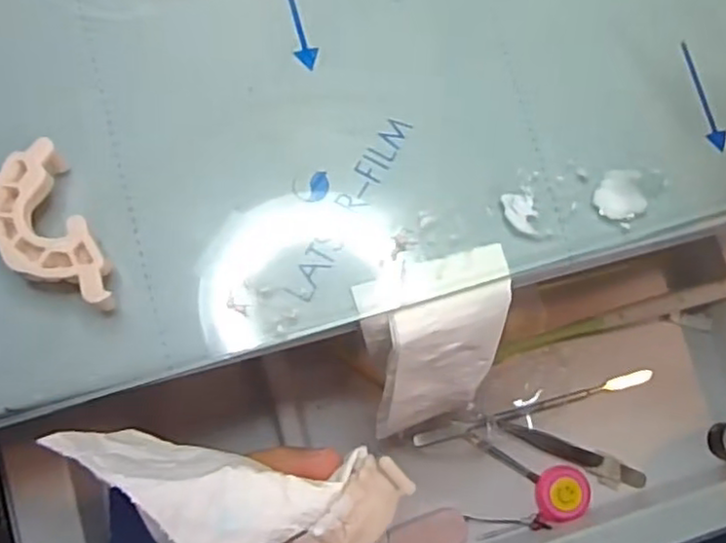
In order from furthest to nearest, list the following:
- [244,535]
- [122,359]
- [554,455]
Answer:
[554,455] > [122,359] > [244,535]

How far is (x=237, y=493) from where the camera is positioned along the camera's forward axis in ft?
0.687

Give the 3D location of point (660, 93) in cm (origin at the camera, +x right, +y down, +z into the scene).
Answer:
(12.0, -7.0, 27.1)

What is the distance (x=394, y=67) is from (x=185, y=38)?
7.8cm

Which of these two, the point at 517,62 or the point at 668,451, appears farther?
the point at 668,451

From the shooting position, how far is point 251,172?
0.843 ft

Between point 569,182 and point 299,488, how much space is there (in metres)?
0.149

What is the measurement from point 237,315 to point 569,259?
0.405 feet

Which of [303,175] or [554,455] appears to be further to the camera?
[554,455]

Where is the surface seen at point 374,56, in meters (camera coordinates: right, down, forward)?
(0.006, -0.081, 0.269)

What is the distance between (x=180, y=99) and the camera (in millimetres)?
264

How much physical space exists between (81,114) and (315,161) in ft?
0.275

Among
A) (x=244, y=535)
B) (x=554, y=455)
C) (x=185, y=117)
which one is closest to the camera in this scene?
(x=244, y=535)

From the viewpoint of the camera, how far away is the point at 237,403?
1.364 ft

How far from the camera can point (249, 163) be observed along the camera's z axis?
258mm

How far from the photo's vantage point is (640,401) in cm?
42.2

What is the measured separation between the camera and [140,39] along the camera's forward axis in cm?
27.0

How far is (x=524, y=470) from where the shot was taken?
39.7 centimetres

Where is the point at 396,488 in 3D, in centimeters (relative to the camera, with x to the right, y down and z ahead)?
(1.2, 7.7, 23.5)

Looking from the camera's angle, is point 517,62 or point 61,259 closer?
point 61,259

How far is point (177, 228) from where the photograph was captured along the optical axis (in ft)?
0.818

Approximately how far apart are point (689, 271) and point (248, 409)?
0.294 metres

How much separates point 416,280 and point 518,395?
0.634 ft
